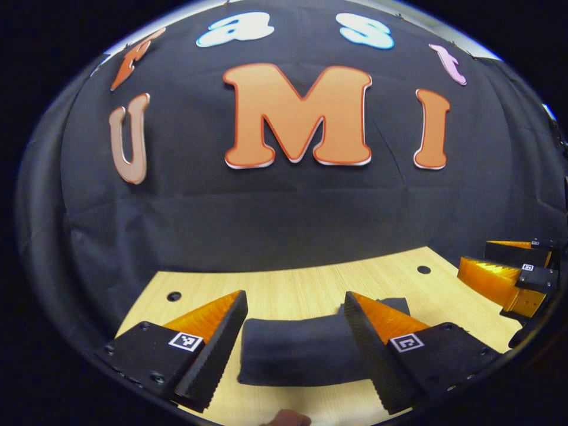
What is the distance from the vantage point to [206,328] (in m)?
0.08

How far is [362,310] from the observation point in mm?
105

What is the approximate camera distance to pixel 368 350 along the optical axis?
0.07 m

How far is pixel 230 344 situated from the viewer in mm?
85

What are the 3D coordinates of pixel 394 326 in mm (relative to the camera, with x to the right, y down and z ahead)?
(62, 74, 76)

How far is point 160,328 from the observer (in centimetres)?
6.3

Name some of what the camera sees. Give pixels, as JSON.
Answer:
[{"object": "dark blue jeans", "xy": [300, 350]}, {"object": "light wooden table", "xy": [297, 284]}]

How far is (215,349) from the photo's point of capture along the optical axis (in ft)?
0.21

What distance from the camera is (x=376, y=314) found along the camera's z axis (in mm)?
95

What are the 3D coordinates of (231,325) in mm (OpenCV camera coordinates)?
(-35, 79, 96)

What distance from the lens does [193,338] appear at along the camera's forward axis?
0.06m
